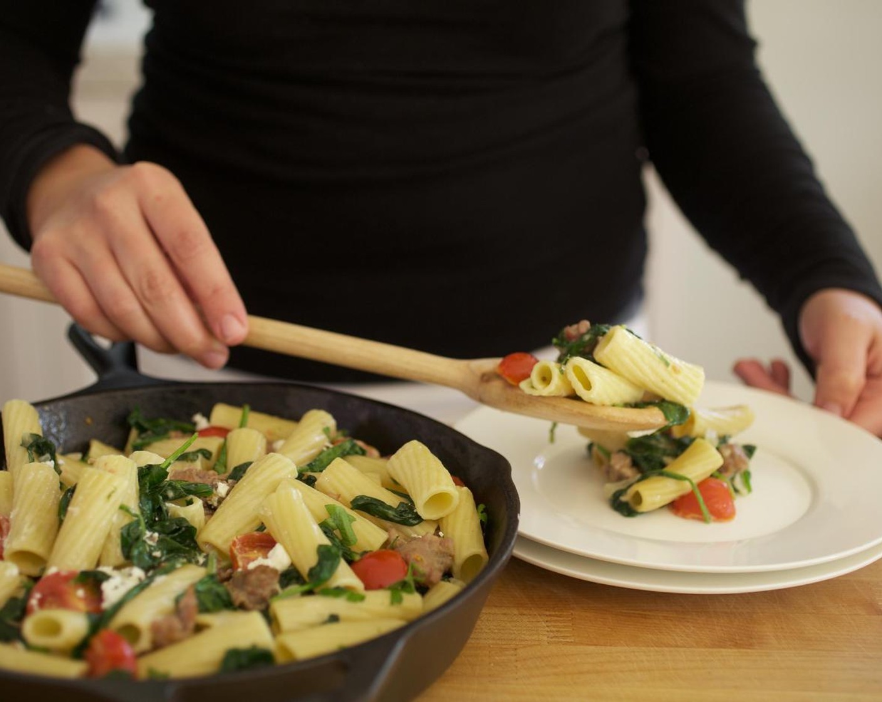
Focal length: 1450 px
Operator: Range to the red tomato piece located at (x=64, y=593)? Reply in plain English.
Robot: It's roughly 53.7 cm from the lens.
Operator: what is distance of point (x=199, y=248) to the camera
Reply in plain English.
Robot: Estimated at 71.0 cm.
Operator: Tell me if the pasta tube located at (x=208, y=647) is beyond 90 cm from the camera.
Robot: No
